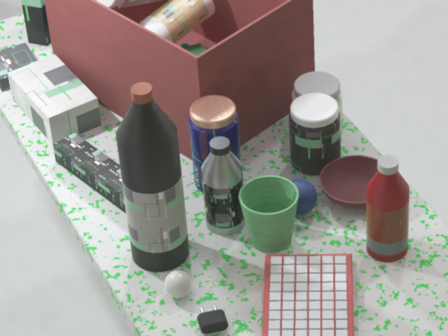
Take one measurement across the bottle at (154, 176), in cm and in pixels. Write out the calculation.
Actual size ≈ 8.7 cm
Opposite edges: (121, 180), (181, 174)
Size in pixels = √((181 - 121)² + (180 - 174)²) = 60 px
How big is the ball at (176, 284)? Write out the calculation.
Actual size ≈ 3.9 cm
Opposite edges: (168, 293), (187, 274)
Size in pixels = √((187 - 168)² + (293 - 274)²) = 27 px
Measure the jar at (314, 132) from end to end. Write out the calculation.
Actual size ≈ 13.0 cm
Opposite edges: (314, 93), (314, 175)
Size in pixels = 175 - 93 = 82 px
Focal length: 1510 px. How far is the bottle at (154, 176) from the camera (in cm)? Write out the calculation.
Distance = focal length × actual size / size in pixels = 1510 × 8.7 / 60 = 218.9 cm
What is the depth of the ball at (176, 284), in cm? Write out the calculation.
Distance = focal length × actual size / size in pixels = 1510 × 3.9 / 27 = 218.1 cm
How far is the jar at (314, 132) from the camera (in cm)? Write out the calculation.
Distance = focal length × actual size / size in pixels = 1510 × 13.0 / 82 = 239.4 cm
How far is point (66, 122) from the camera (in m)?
2.51
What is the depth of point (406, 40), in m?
3.85
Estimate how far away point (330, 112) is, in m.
2.36
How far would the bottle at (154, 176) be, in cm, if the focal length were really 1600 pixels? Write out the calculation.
Distance = focal length × actual size / size in pixels = 1600 × 8.7 / 60 = 232.0 cm
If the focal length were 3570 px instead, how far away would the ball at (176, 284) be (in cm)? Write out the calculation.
Distance = focal length × actual size / size in pixels = 3570 × 3.9 / 27 = 515.7 cm
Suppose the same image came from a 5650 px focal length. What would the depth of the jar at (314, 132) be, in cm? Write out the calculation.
Distance = focal length × actual size / size in pixels = 5650 × 13.0 / 82 = 895.7 cm
